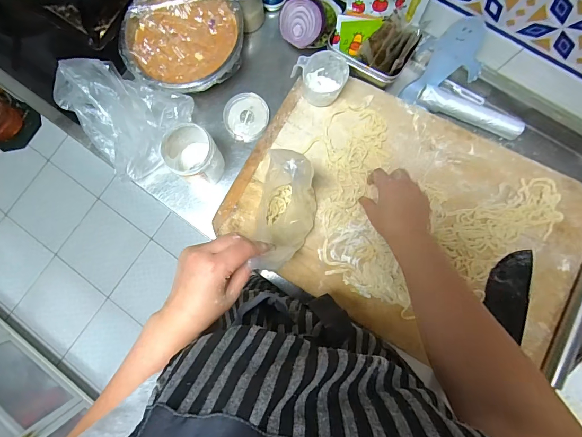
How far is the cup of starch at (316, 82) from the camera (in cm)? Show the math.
Endpoints: (290, 77), (349, 77)
Actual size ≈ 9.7 cm
Size in the image = 349 − 290 = 59 px
Focal length ≈ 330 px
Depth = focal length × actual size / size in the image = 330 × 9.7 / 59 = 54.3 cm
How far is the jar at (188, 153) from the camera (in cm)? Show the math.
Endpoints: (160, 153), (221, 153)
Actual size ≈ 10.4 cm
Size in the image = 221 − 160 = 61 px
Depth = focal length × actual size / size in the image = 330 × 10.4 / 61 = 56.3 cm
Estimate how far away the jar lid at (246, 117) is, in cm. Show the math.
Endpoints: (247, 92), (247, 143)
Actual size ≈ 9.6 cm
Size in the image = 143 − 92 = 51 px
Depth = focal length × actual size / size in the image = 330 × 9.6 / 51 = 62.1 cm
